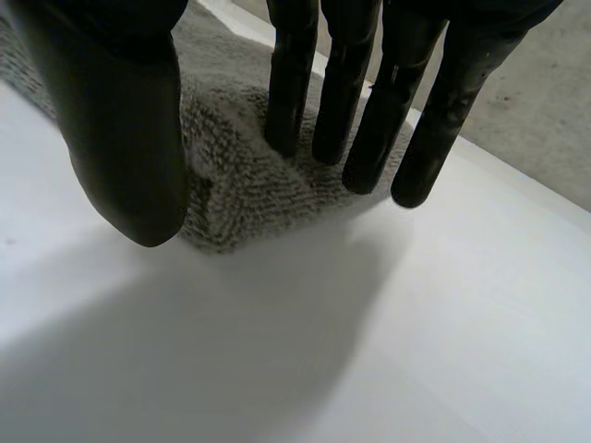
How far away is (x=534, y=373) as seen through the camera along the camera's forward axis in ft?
0.711

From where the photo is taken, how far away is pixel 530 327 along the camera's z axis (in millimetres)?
244

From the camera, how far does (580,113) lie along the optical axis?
0.456m

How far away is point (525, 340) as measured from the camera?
9.19 inches

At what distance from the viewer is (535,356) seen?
227 mm

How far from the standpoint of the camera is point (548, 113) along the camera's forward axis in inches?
18.60

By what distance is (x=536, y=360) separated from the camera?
0.738ft

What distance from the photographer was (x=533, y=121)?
48.7cm
